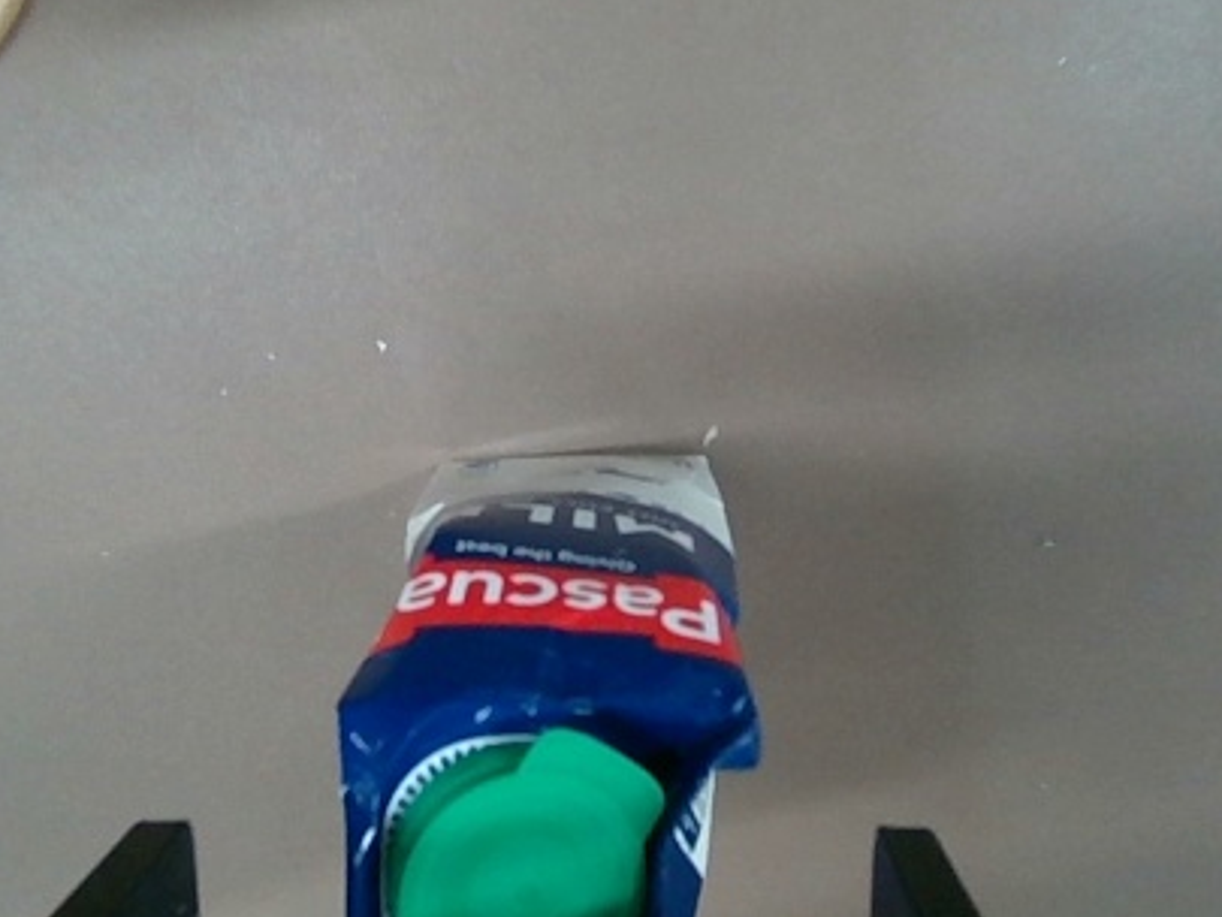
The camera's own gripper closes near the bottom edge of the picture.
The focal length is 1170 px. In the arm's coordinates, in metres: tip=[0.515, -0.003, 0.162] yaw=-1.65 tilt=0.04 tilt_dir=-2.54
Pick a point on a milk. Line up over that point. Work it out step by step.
Milk: pixel (553, 776)
Going straight down, the gripper lands at: (533, 898)
Error right in the image ~ 0.004 m
Error up in the image ~ 0.026 m
Image right, in the arm's axes = (cos(yaw), sin(yaw)) = (cos(-1.65), sin(-1.65)) = (-0.079, -0.997)
Image up, in the arm's axes = (-sin(yaw), cos(yaw)) = (0.997, -0.079)
Move = error right * image right + error up * image up = 0.004 * (-0.079, -0.997) + 0.026 * (0.997, -0.079) = (0.026, -0.006) m
Goal = tip + move = (0.515, -0.003) + (0.026, -0.006) = (0.541, -0.009) m
Distance to move = sqrt(0.026**2 + (-0.006)**2) = 0.027 m
Lined up before moving (within 0.02 m)? 0.027 >= 0.02, so no
